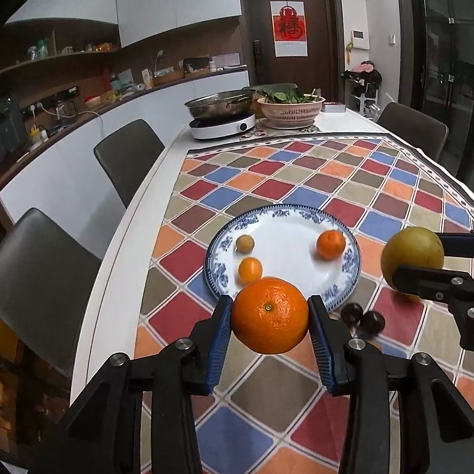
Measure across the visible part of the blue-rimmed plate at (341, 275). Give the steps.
True span: about 22.3 cm
Edges: (209, 245), (360, 263)
Apparent span = sqrt((360 - 209)^2 + (263 - 245)^2) = 152 px
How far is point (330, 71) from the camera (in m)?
1.861
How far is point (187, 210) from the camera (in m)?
0.442
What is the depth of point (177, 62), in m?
1.468
